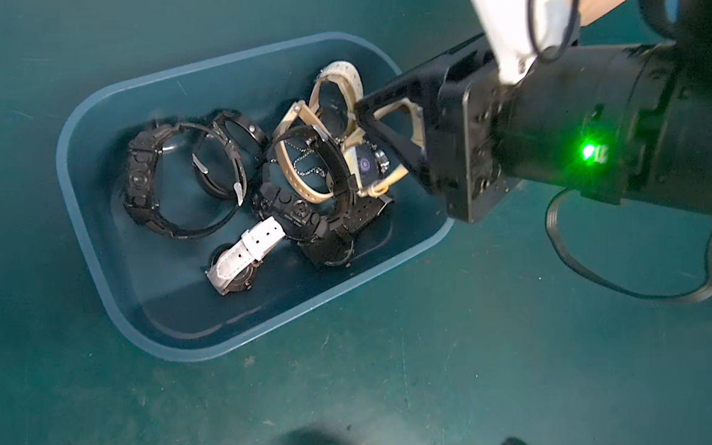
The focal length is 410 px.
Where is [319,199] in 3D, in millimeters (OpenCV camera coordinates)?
(-31, -16, 308)

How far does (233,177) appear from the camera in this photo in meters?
0.286

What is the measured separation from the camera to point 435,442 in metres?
0.314

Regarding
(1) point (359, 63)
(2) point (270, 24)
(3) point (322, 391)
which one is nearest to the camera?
(3) point (322, 391)

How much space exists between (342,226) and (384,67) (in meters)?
0.115

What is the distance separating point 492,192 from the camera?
20.6 cm

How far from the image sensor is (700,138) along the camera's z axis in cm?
14.6

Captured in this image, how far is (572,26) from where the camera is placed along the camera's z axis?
0.181 m

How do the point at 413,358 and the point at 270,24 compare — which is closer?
the point at 413,358

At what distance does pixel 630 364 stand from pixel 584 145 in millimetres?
318

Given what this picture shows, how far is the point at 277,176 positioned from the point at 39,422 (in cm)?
20.8

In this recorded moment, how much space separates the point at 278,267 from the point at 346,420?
10.9cm

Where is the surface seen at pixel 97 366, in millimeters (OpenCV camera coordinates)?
(-160, 83, 231)

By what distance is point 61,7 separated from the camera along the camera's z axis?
27.6cm

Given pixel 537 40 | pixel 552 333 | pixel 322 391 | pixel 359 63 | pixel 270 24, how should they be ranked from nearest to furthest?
pixel 537 40 → pixel 322 391 → pixel 359 63 → pixel 270 24 → pixel 552 333

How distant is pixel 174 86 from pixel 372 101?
0.406 ft

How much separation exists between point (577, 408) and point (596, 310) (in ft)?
0.283

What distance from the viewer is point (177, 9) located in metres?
0.316

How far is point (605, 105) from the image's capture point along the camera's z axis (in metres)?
0.167

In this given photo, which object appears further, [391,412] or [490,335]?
[490,335]

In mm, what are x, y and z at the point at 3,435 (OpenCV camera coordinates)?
(-198, 113, 203)

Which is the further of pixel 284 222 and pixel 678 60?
pixel 284 222

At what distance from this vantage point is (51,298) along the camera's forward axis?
0.228 m
